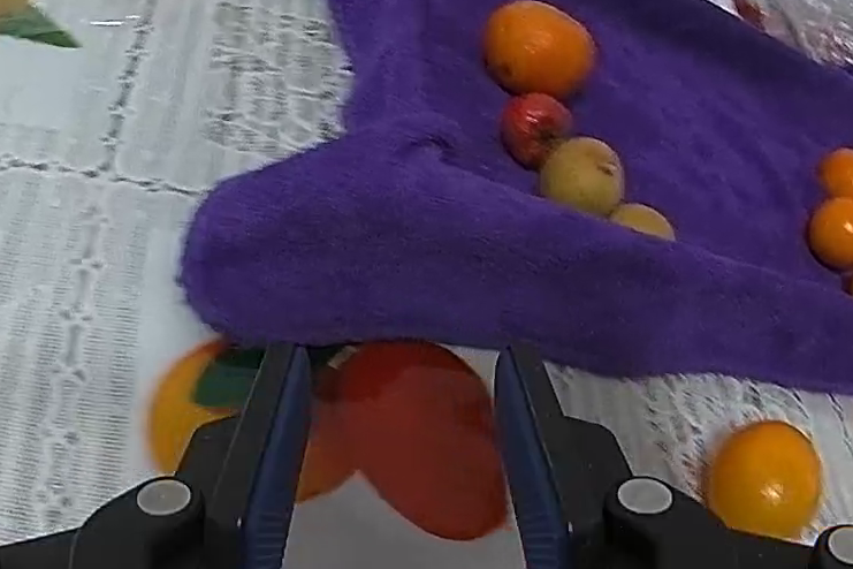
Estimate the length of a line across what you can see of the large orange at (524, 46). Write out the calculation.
Physical span: about 4.3 cm
Endpoints: (483, 43), (596, 53)
Span in pixels = sqrt((596 - 483)^2 + (53 - 43)^2) = 113 px
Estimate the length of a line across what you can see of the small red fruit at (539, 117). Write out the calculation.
Physical span: about 2.3 cm
Endpoints: (508, 151), (557, 99)
Span in pixels = sqrt((557 - 508)^2 + (151 - 99)^2) = 71 px
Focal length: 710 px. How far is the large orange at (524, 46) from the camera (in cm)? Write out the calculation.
Distance from the camera = focal length * physical span / span in pixels = 710 * 4.3 / 113 = 27.0 cm
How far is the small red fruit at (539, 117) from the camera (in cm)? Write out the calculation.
Distance from the camera = focal length * physical span / span in pixels = 710 * 2.3 / 71 = 23.0 cm
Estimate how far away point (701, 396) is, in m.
0.195
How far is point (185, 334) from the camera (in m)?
0.147
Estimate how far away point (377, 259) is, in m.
0.157
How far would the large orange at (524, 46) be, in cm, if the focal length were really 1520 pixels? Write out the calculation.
Distance from the camera = focal length * physical span / span in pixels = 1520 * 4.3 / 113 = 57.8 cm
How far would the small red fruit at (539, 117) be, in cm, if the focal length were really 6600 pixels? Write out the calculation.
Distance from the camera = focal length * physical span / span in pixels = 6600 * 2.3 / 71 = 213.8 cm
